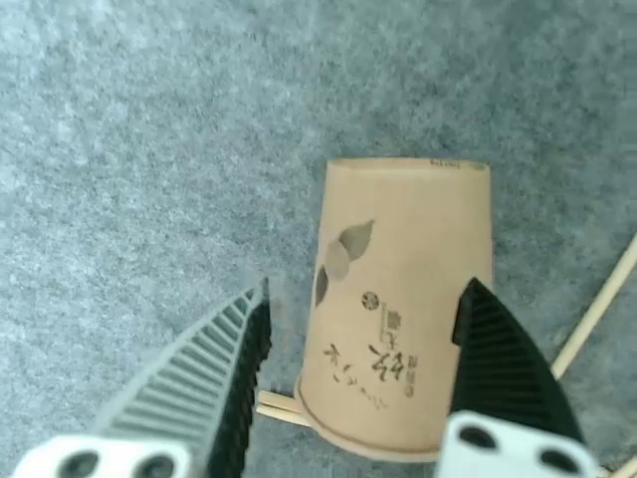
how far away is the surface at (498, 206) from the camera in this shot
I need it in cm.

I'd estimate 19.6 centimetres.

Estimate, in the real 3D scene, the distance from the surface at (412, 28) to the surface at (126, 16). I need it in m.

Approximately 0.106 metres.

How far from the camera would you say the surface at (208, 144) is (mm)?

Estimated at 183 millimetres.

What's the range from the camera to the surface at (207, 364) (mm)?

About 99 millimetres from the camera.

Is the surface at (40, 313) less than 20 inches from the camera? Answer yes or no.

yes

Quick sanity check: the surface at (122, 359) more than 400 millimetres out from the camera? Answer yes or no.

no

